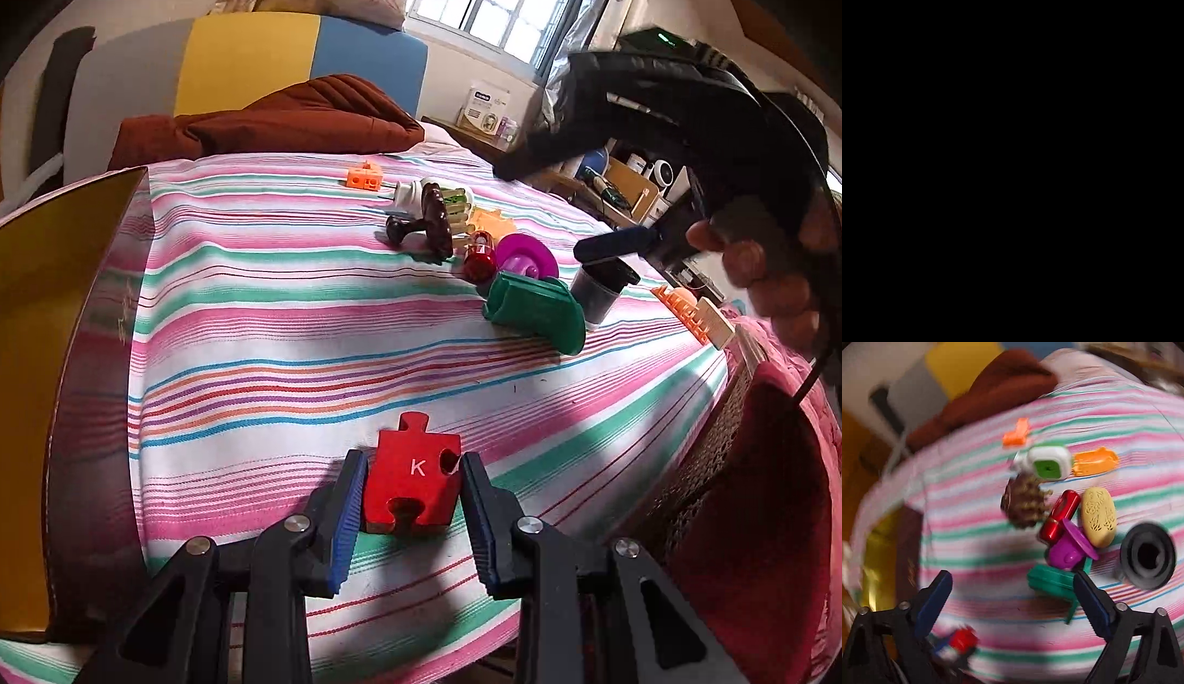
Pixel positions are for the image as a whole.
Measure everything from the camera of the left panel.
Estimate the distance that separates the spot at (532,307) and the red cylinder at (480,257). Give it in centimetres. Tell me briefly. The distance is about 6.4 cm.
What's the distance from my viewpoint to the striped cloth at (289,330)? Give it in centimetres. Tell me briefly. Approximately 15.7 cm.
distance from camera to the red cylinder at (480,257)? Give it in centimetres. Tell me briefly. 24.8 cm or so.
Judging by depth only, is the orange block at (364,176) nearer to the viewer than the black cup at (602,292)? No.
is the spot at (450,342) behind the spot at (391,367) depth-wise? Yes.
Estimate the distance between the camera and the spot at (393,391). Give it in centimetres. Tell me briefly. Approximately 15.1 cm.
